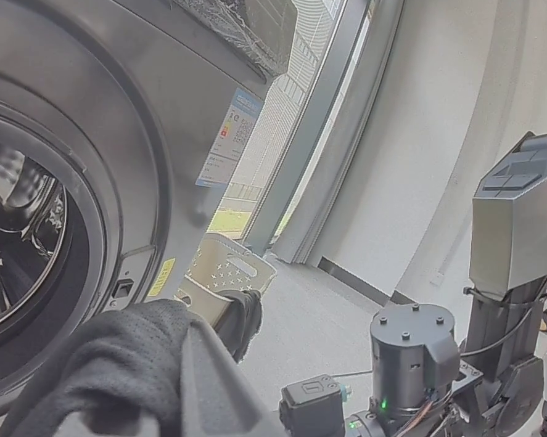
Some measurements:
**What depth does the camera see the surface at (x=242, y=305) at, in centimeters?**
approx. 70.7 cm

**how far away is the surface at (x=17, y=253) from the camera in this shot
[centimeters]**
approx. 44.1 cm

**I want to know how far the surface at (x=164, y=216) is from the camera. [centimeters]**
approx. 32.4 cm

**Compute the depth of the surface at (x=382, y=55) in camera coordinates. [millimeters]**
approx. 2115 mm

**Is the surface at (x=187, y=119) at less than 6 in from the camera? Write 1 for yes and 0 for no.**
0

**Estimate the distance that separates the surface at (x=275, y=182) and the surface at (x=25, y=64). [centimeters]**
approx. 201.3 cm

